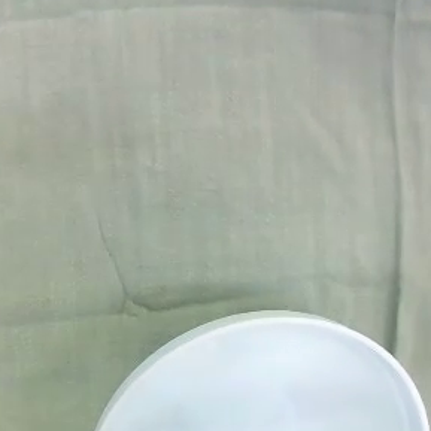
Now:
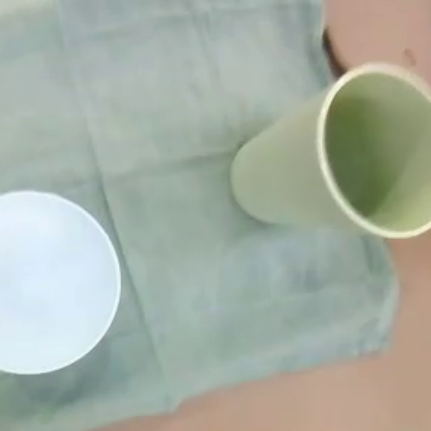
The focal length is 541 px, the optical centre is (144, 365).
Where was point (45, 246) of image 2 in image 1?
[298, 404]
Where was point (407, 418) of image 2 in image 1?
out of view
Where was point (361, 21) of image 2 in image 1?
out of view
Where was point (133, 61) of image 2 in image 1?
out of view
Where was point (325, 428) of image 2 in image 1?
out of view
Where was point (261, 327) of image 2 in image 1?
out of view
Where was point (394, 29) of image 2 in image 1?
out of view
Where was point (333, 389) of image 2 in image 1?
out of view
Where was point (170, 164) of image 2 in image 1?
out of view
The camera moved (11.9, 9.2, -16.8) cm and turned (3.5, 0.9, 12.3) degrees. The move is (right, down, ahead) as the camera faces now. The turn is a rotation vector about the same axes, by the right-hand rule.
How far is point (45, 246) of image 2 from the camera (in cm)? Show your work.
Match in image 1: (298, 404)
Lens distortion: small
Corrected for the turn = (298, 404) rotated by (-3.5, -0.9, -12.3) degrees = (298, 404)
Disparity in x = 298 - 45 = 253 px
Pixels from centre = 298 - 144 = 154 px
Depth = (focal length * move right - pixels from centre * move ahead) / disparity = (541 * 11.9 - 154 * (-16.8)) / 253 = (6437.9 - (-2587.2)) / 253 = 9025.1 / 253 = 35.7 cm
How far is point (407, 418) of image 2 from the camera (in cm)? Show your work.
Match in image 1: out of view, so can't triangulate
Estimated depth: about 46.0 cm
